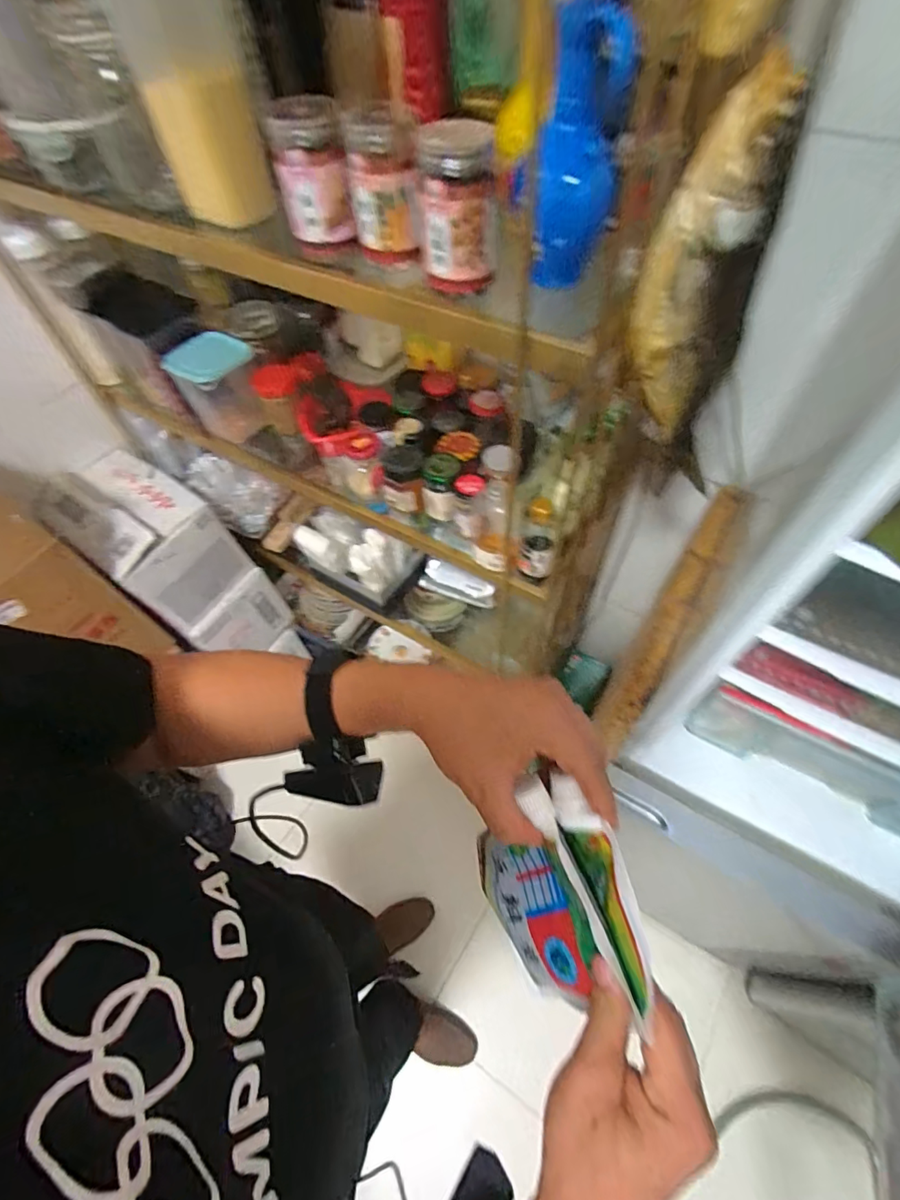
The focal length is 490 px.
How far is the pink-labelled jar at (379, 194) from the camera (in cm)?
48.6
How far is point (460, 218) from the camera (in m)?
0.429
